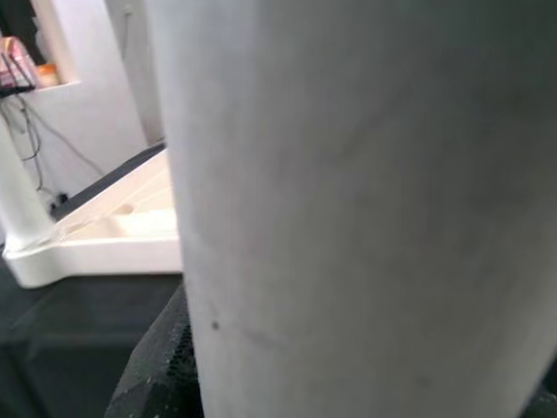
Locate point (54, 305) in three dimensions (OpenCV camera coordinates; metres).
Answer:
(-0.190, 0.082, 0.331)

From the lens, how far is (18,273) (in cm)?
35.9

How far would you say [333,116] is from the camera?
4.7cm

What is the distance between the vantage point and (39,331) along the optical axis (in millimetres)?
307

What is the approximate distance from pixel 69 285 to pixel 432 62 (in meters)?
0.385

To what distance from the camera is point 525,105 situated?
1.72 inches

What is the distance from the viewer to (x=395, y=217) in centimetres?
4.9

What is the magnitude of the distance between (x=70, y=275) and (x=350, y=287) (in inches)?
15.05

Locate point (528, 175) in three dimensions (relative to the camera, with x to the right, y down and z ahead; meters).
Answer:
(0.030, -0.004, 0.047)

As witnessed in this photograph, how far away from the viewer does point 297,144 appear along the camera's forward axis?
0.159 ft

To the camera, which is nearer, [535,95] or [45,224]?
[535,95]

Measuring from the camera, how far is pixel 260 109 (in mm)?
49

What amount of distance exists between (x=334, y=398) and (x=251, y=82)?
1.83 inches

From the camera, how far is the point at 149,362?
2.55 inches

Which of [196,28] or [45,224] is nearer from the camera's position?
[196,28]

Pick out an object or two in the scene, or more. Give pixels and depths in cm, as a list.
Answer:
- leg (350, 227): 5.0 cm

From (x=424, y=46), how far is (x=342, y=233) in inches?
0.92
